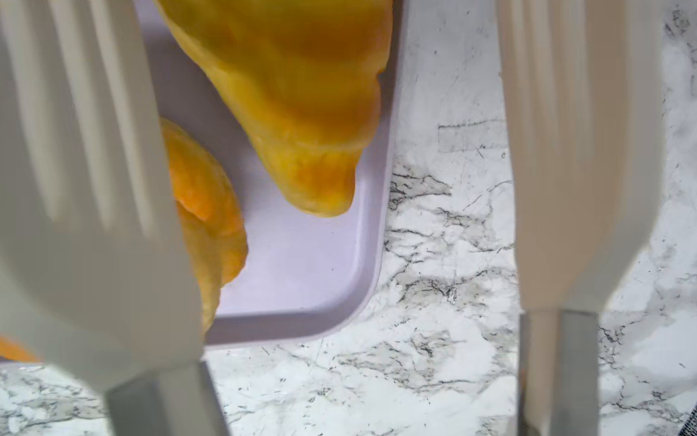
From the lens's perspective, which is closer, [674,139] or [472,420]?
[674,139]

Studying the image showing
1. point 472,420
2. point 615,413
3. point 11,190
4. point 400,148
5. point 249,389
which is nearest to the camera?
point 11,190

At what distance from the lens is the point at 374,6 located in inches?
4.84

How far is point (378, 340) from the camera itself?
214 mm

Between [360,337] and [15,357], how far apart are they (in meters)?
0.132

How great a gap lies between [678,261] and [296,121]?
10.56 inches

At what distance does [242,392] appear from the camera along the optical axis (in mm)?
208

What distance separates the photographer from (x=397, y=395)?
0.230m

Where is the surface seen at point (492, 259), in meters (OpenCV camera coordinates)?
(0.080, 0.021, 0.212)

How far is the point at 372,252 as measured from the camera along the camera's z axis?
184 mm

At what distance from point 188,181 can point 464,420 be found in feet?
0.713

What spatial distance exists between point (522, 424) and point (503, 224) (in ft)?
0.494

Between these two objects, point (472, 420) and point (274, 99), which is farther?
point (472, 420)

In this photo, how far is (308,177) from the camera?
0.476 ft

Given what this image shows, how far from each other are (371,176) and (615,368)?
9.34 inches

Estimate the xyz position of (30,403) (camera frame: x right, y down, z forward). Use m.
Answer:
(-0.135, 0.076, 0.189)

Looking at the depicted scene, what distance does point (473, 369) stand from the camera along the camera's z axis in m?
0.236

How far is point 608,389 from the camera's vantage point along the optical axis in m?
0.271

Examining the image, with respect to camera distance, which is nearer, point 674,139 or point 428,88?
point 428,88

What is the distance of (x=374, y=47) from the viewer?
0.129 m

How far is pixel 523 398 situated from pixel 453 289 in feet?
0.484

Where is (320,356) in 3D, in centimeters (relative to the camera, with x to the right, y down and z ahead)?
(-1.3, 6.8, 21.0)

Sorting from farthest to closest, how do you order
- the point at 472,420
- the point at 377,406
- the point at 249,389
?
the point at 472,420, the point at 377,406, the point at 249,389
